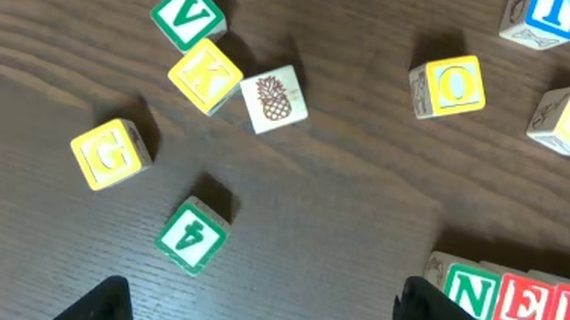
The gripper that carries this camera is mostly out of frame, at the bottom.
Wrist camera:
left or right from the jaws to the yellow cube seen at [204, 73] ... Left
the yellow cube seen at [204, 73] ahead of fingertips along the gripper's pointing direction ... 181 mm
measured fingertip distance to the pineapple drawing seen at [272, 94] ... 178 mm
